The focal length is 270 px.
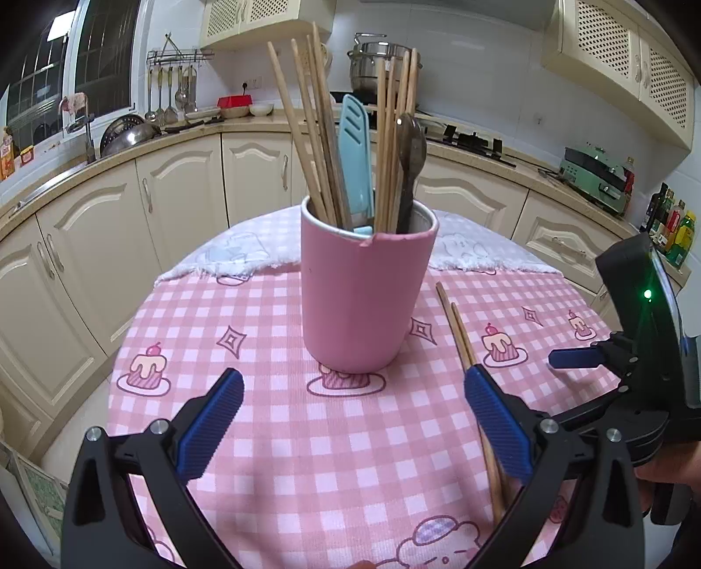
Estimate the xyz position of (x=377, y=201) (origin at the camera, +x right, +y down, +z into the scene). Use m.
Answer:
(0.016, -0.061, 0.172)

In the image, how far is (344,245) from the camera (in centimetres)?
12.0

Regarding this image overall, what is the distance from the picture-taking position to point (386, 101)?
0.16 meters

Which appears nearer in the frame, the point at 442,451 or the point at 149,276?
the point at 442,451

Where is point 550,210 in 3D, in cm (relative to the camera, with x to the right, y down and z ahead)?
(58.7, -24.7, 62.0)

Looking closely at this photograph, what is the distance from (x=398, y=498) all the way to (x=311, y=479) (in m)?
0.05

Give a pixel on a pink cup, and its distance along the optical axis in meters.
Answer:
[366,298], 0.137 meters

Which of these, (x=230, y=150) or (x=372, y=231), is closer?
(x=372, y=231)

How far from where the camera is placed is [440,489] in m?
0.12

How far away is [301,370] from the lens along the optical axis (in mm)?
187

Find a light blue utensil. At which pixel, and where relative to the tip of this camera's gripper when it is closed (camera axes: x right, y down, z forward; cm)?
(356,145), offset (0.2, -13.7, 3.6)

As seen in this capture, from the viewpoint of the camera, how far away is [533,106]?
0.80 m

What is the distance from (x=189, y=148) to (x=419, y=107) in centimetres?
106.5

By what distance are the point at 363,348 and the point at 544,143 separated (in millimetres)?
1364

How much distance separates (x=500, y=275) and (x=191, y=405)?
0.35 m

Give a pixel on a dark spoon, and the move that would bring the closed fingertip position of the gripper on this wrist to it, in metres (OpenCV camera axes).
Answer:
(412,148), offset (0.039, -0.131, 0.028)

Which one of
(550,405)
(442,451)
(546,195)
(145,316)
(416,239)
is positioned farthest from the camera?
(546,195)

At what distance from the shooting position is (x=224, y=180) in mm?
1084

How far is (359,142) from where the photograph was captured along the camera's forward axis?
16.7 centimetres

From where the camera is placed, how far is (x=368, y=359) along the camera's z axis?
0.572 feet
